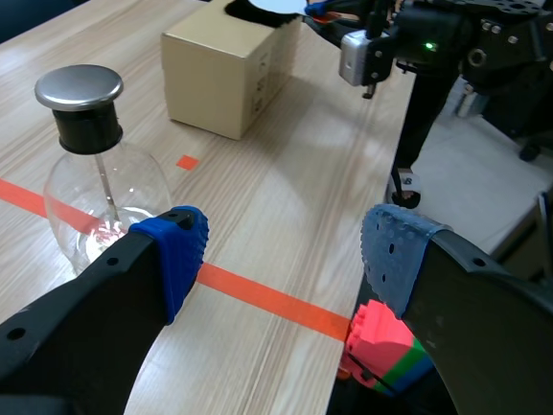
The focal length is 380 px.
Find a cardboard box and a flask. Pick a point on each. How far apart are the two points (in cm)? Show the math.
Cardboard box: at (227, 64), depth ≈ 37.2 cm
Flask: at (105, 185), depth ≈ 25.5 cm
Gap across the image ≈ 14.6 cm
Depth gap = 37.2 − 25.5 = 11.7 cm
Distance = √(gap across the image² + depth gap²) = √(14.6² + 11.7²) = 18.7 cm
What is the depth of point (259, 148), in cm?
42.9
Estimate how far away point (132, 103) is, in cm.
47.1
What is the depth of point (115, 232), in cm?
26.9
